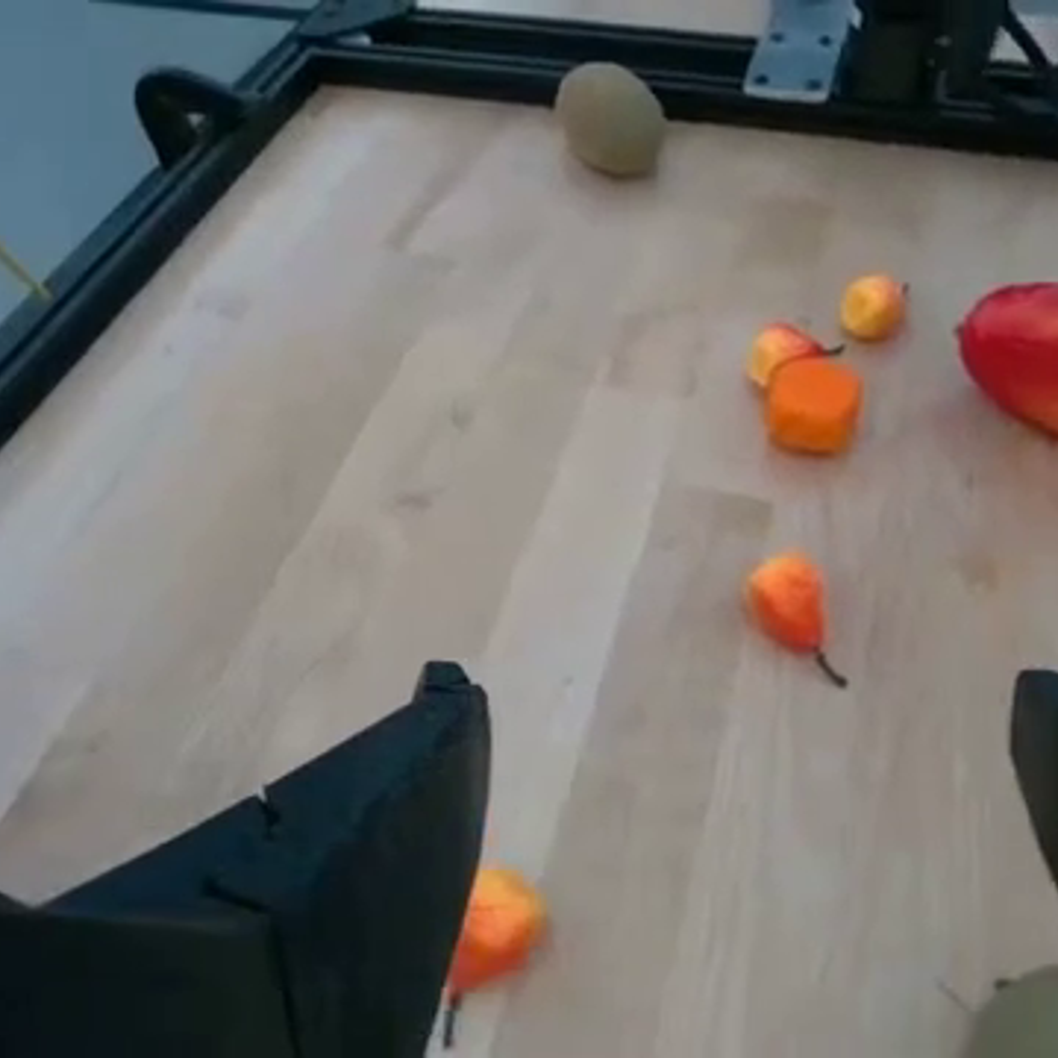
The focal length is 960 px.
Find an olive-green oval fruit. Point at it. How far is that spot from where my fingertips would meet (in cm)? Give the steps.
Where the fingertips would meet: at (748, 705), depth ≈ 11.0 cm
Olive-green oval fruit: at (609, 113), depth ≈ 52.5 cm
Forward = object depth − fingertip depth = 52.5 − 11.0 = 41.5 cm
Right of the fingertips ≈ -3.8 cm
Down from the fingertips ≈ -25.5 cm
Distance = √(forward² + right² + down²) = √(41.5² + (-3.8)² + (-25.5)²) = 48.9 cm
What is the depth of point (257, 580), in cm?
38.2
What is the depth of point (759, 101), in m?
0.56
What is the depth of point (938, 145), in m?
0.55
